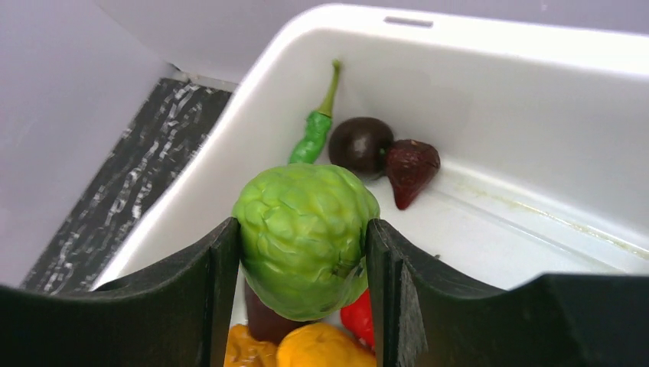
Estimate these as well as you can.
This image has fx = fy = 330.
Checking: how far is the spot at pixel (430, 173) from my camera right now in inches?

11.5

how far is the spot at pixel (360, 156) from the spot at pixel (422, 199) in real life
In inches, please.

2.9

What depth does the camera see the spot at pixel (514, 57) at in inches?

7.0

